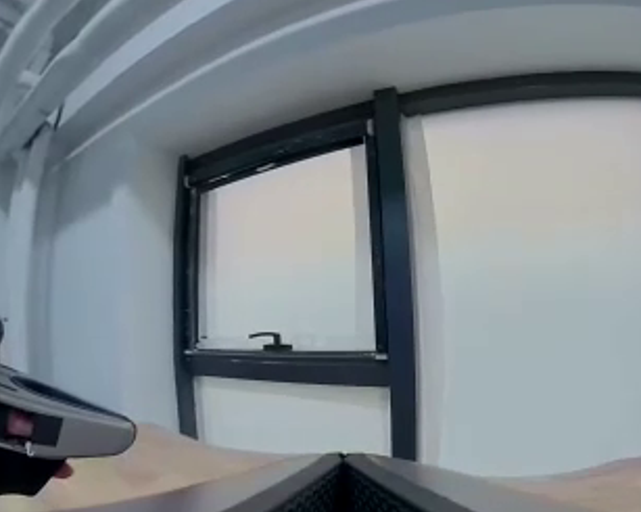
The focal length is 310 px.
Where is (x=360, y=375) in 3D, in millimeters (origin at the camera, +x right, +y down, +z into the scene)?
(112, 344, 863)

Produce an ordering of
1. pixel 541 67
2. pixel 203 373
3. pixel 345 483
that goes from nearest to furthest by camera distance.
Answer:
1. pixel 345 483
2. pixel 541 67
3. pixel 203 373

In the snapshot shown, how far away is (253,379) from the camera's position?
101.6cm

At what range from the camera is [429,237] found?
897mm

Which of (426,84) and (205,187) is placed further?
(205,187)

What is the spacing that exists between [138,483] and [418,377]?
703 mm

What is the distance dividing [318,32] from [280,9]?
166 millimetres

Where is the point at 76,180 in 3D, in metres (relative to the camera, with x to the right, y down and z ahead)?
(-1.113, -0.366, 1.274)

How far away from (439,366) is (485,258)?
33.8 centimetres

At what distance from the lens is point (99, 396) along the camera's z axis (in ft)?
3.231

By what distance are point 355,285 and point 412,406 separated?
1.297 feet

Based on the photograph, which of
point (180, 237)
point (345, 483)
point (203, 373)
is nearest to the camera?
point (345, 483)

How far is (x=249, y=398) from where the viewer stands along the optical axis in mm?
1037

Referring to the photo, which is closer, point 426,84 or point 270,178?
point 426,84

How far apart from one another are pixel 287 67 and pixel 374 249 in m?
0.574

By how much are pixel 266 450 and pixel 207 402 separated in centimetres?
30.0

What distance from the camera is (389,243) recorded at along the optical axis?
0.857m

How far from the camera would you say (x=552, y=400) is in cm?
67.0

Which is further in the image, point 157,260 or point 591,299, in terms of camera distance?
point 157,260

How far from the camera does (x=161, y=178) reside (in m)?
1.180

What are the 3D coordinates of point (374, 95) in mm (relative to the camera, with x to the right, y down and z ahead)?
(162, -511, 950)

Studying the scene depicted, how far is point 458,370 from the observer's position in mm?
798

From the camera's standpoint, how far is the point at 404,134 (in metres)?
0.926
